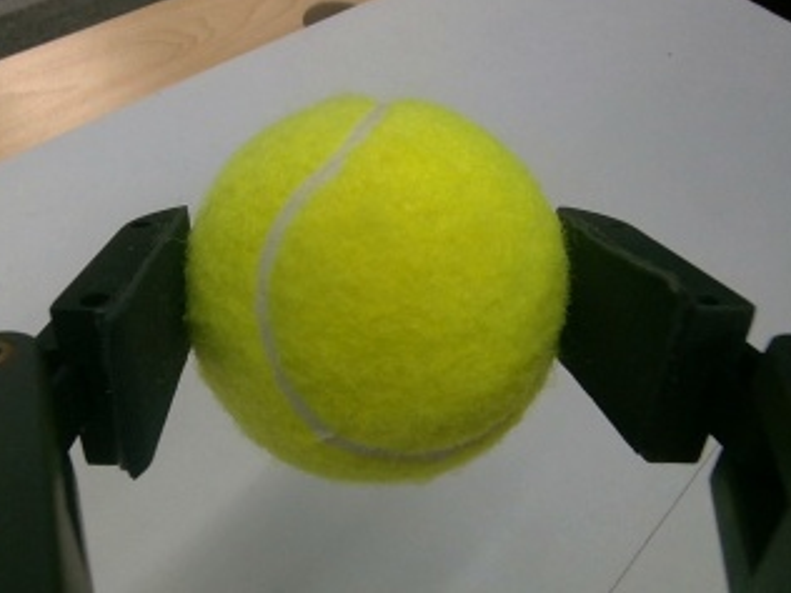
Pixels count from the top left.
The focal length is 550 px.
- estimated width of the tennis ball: 6.8 centimetres
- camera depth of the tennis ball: 8.3 centimetres
